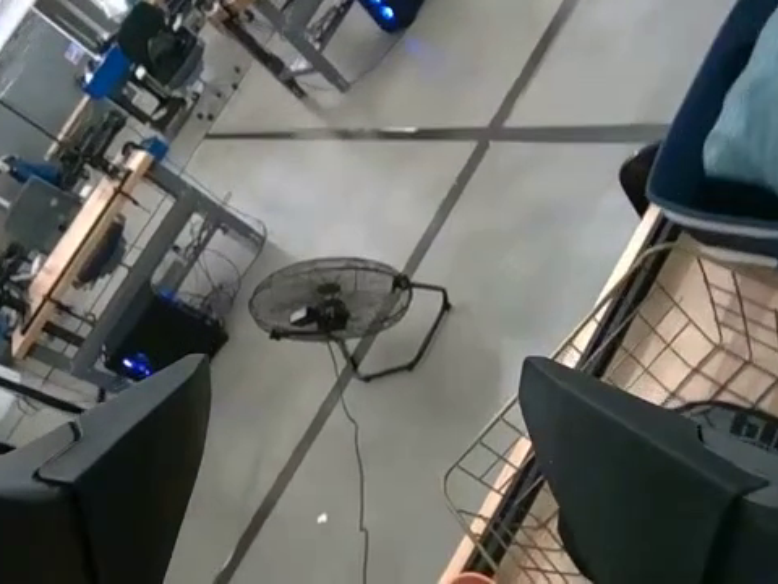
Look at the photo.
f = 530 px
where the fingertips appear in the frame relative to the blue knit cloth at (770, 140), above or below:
below
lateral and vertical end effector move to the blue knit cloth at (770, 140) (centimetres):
30.2 right, 3.5 up
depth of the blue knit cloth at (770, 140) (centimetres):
36.0
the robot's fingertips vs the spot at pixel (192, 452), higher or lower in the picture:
higher
